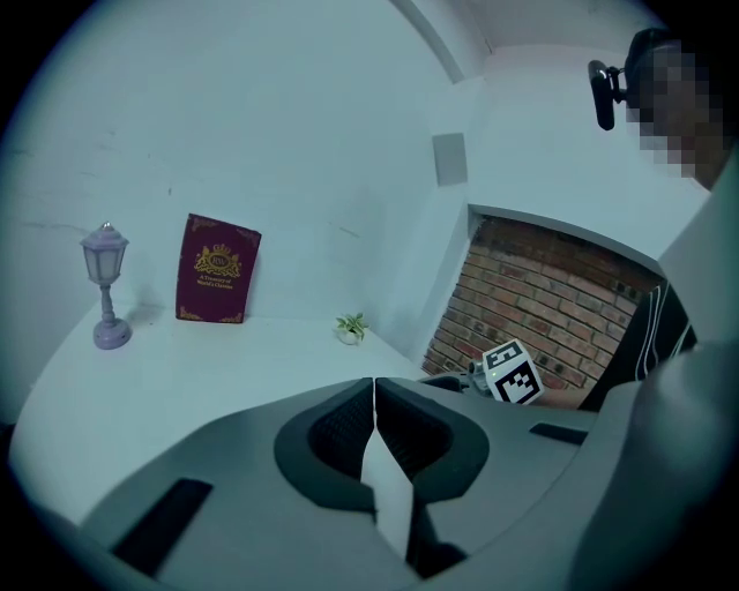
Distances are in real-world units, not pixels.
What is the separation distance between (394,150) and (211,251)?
2.031 feet

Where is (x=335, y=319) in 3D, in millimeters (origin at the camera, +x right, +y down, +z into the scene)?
(-128, 89, 610)

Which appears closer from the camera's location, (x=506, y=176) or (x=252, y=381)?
(x=252, y=381)

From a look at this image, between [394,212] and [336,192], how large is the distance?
24.8 cm

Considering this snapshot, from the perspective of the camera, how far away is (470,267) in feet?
2.545

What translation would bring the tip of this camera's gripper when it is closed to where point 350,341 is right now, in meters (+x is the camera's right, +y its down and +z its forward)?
(-0.066, 0.076, 0.361)

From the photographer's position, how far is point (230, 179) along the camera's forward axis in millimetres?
267

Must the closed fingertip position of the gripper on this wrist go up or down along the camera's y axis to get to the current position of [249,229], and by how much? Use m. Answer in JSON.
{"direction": "up", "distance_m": 0.203}

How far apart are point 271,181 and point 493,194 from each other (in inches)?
31.13

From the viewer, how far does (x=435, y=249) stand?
2.315 ft

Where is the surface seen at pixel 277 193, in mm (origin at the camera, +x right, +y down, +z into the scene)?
(-220, -238, 347)

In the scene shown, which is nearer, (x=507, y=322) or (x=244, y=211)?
(x=244, y=211)

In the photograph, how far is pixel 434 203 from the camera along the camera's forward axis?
0.723 meters

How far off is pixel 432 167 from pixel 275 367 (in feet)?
2.978

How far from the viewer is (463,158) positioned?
557 millimetres

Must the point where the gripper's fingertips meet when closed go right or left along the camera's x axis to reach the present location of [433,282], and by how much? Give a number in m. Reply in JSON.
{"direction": "right", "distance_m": 0.251}

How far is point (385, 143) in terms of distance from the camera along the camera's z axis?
468 mm

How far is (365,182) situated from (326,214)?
0.169 metres

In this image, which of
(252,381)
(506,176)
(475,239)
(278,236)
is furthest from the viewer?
(475,239)

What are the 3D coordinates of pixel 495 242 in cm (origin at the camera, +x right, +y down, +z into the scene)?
(58.4, -24.2, 69.9)

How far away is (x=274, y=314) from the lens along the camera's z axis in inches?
17.80

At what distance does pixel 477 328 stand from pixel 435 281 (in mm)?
299

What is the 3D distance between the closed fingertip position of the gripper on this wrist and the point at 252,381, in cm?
25.6

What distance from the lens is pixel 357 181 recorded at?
46.9cm

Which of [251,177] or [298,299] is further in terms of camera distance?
[298,299]

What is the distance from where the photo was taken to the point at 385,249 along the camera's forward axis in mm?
647

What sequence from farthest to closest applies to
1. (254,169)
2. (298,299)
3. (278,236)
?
(298,299) > (278,236) > (254,169)
